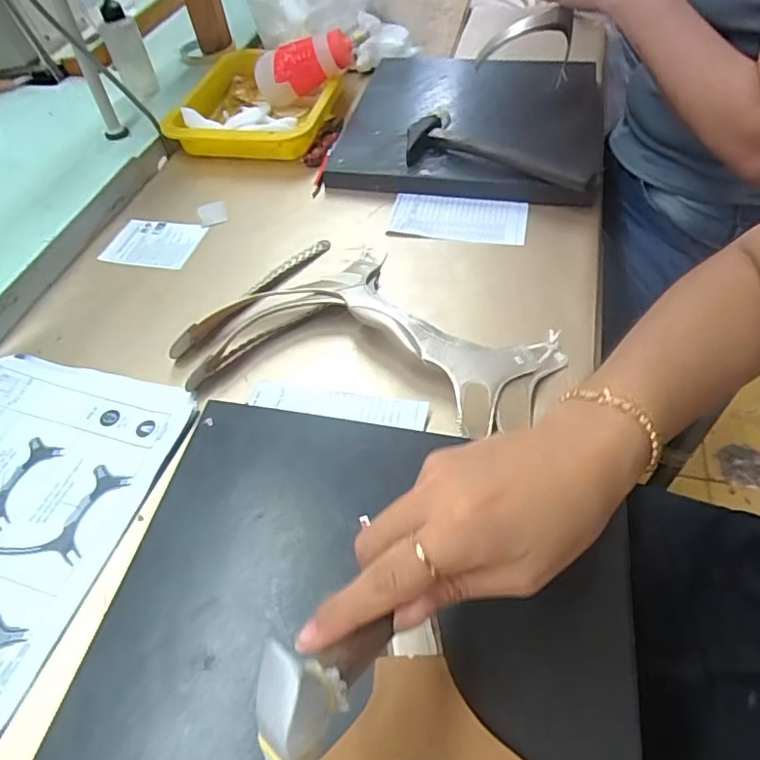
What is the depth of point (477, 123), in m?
0.660
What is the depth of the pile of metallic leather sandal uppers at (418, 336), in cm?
47.7
